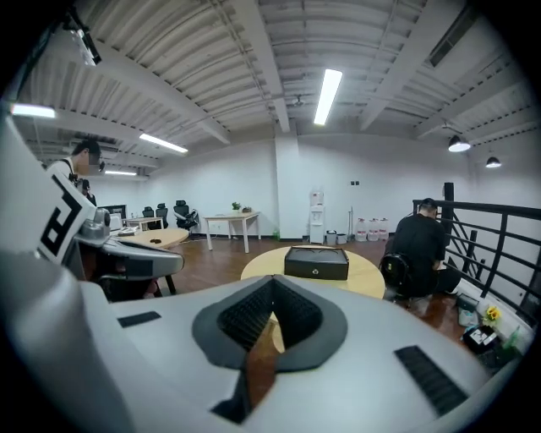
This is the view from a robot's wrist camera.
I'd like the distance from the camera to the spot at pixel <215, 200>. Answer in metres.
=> 3.59 metres
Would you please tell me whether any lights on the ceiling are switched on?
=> Yes, several ceiling lights are switched on.
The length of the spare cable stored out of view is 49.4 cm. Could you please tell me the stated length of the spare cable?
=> It is 49.4 cm.
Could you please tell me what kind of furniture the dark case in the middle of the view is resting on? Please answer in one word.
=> Table
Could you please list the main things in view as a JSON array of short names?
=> ["dark case", "round table", "rectangular table", "office chairs", "person in dark clothes", "person at the left", "black railing", "water dispenser", "yellow flower", "ceiling lights", "robot parts"]
